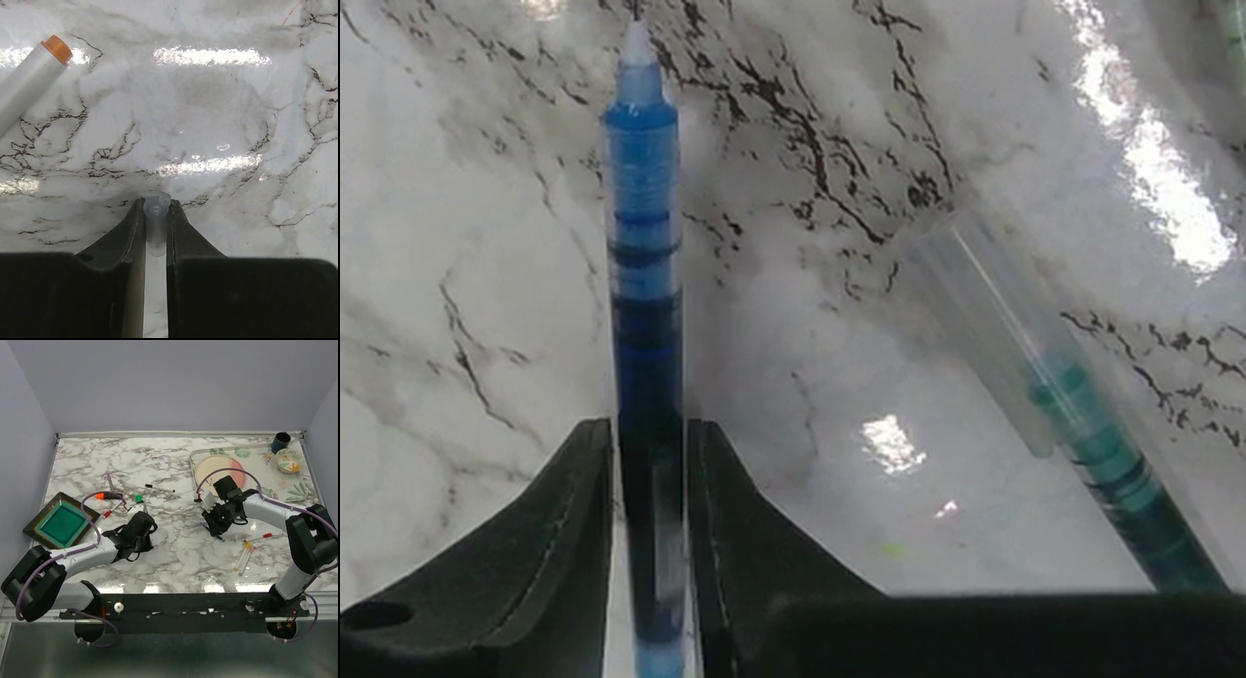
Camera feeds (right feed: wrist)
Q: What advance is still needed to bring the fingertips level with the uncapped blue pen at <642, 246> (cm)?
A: 1.2 cm.
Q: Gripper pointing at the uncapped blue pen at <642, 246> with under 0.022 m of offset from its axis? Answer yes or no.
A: No.
